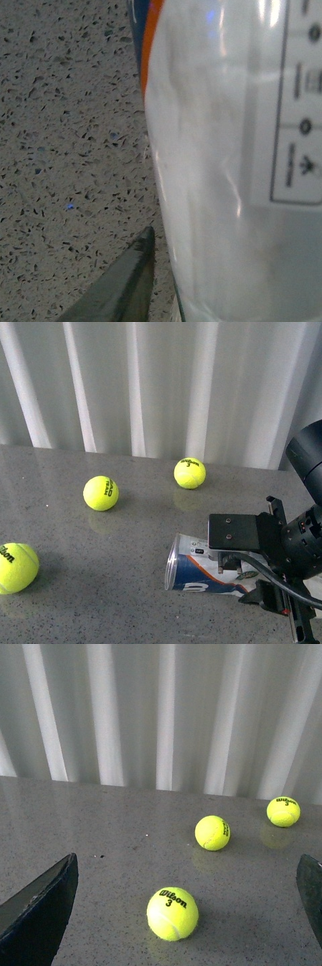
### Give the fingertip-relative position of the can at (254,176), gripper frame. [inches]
right by 0.2 inches, up by 1.6 inches, back by 1.1 inches

